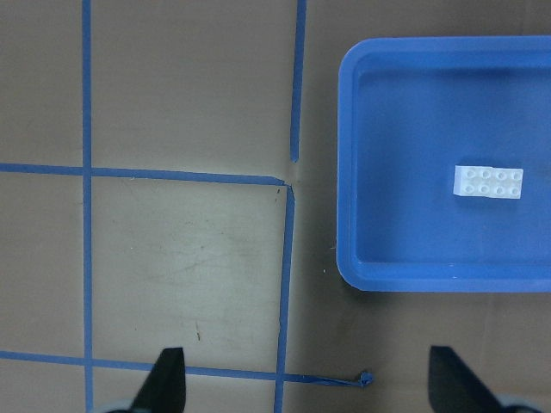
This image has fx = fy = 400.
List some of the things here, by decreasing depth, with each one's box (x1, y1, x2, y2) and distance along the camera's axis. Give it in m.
1. blue plastic tray: [337, 36, 551, 292], 0.441 m
2. white toy brick: [453, 165, 523, 199], 0.428 m

